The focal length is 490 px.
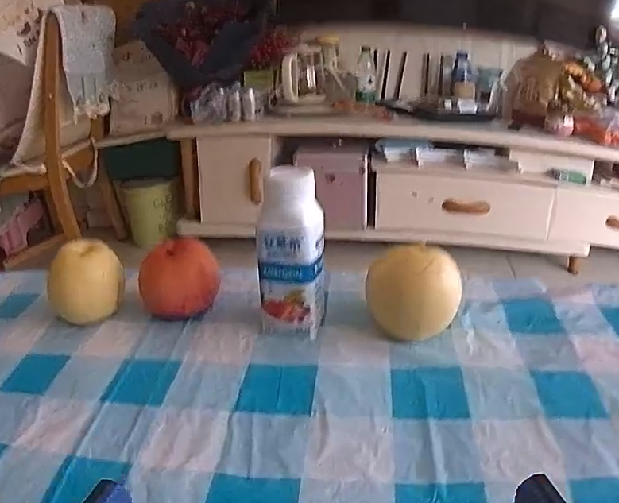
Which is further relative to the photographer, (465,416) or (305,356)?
(305,356)

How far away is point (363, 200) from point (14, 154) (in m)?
1.156

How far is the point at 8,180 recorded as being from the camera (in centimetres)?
136.3

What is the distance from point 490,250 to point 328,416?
1452 mm

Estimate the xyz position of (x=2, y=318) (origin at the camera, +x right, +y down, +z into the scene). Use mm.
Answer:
(-346, 58, 470)

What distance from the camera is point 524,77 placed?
150.9 centimetres

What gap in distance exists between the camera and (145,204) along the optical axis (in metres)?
1.664

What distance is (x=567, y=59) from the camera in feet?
4.757

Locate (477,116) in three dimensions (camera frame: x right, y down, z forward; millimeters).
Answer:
(519, -444, 1448)

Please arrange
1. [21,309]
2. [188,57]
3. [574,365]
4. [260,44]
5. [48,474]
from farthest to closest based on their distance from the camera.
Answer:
[260,44] > [188,57] > [21,309] > [574,365] > [48,474]

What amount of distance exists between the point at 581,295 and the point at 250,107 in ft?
3.890

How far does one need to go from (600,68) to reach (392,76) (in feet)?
2.437

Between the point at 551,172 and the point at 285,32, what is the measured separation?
3.239 feet

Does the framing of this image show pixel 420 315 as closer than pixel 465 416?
No

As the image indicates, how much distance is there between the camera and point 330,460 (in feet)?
0.935

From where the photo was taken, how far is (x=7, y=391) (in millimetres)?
354

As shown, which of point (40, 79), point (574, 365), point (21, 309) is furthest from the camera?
point (40, 79)

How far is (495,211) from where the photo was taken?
1.434 m

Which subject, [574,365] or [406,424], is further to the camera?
[574,365]

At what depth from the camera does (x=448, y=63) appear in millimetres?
1587

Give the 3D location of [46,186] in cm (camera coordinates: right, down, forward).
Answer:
(-82.9, -24.1, 139.5)

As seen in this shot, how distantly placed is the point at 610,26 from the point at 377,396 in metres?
1.713

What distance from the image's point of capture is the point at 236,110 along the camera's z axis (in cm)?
144.7
